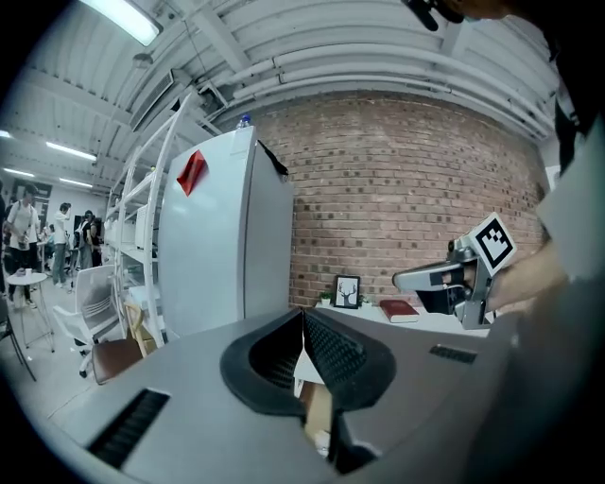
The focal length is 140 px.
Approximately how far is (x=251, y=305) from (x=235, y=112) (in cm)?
197.5

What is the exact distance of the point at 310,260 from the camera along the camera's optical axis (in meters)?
0.95

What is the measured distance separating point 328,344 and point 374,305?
3.139 ft

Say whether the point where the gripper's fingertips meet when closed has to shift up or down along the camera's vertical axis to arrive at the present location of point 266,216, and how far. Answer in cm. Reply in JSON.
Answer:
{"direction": "up", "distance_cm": 14.8}

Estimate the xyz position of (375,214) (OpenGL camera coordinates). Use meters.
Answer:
(0.483, 0.162, -0.855)

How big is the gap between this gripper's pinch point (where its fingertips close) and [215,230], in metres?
0.42

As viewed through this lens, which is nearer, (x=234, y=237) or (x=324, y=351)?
(x=324, y=351)

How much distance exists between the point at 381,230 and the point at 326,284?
0.50m

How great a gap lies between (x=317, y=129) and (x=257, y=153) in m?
0.82

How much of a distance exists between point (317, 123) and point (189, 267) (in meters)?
1.31

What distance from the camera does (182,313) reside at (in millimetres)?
452

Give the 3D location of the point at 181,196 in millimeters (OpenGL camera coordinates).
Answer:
(-489, 176, -472)

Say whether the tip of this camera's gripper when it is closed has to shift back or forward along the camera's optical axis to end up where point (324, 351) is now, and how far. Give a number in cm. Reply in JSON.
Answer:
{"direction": "back", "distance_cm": 3.3}

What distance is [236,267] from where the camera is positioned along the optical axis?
0.39 meters

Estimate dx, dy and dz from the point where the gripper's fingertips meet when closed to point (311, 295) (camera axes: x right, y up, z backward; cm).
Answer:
(6.4, -33.3, -83.0)

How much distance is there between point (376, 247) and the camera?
845mm

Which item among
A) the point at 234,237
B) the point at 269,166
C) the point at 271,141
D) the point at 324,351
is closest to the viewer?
the point at 324,351

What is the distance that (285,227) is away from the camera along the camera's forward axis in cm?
79.4

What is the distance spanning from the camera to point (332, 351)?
7.1 cm

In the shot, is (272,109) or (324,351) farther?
(272,109)

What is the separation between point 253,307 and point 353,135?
125.9 centimetres

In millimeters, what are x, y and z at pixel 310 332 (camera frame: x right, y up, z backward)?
(7, -69, -94)

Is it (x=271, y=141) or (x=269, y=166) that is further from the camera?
(x=271, y=141)

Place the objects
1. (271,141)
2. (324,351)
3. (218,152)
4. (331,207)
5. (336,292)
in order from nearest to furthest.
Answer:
(324,351), (218,152), (336,292), (331,207), (271,141)

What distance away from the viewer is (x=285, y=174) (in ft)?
2.28

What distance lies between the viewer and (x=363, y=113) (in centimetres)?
89.2

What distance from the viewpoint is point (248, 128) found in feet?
1.34
